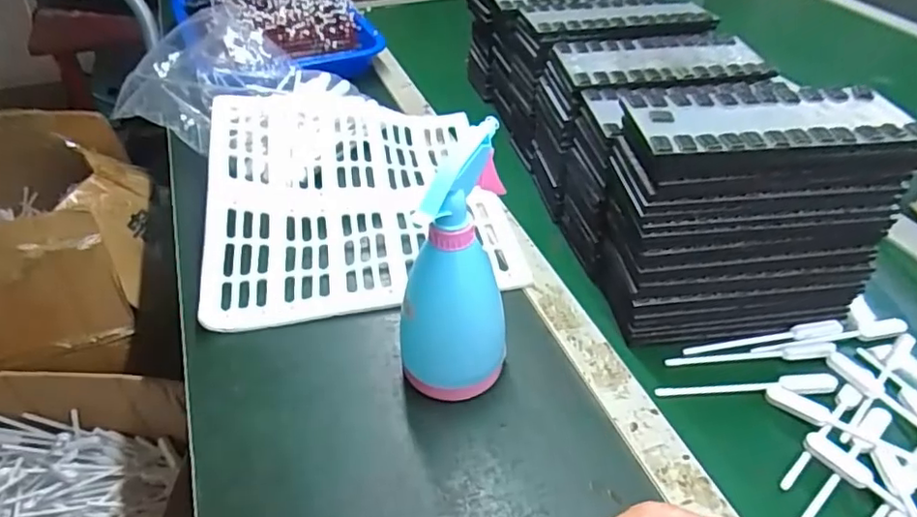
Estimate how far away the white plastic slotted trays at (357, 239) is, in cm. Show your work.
Edge pixels: (199, 275), (533, 277)
True size ~ 35.7 cm
Apparent size = sqrt((533 - 199)**2 + (277 - 275)**2) = 334 px
Focal length ~ 600 px
Distance = focal length * true size / apparent size = 600 * 35.7 / 334 = 64.1 cm
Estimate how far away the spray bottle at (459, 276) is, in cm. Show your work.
Edge pixels: (464, 130), (463, 401)
True size ~ 19.8 cm
Apparent size = sqrt((464 - 463)**2 + (401 - 130)**2) = 271 px
Distance = focal length * true size / apparent size = 600 * 19.8 / 271 = 43.8 cm
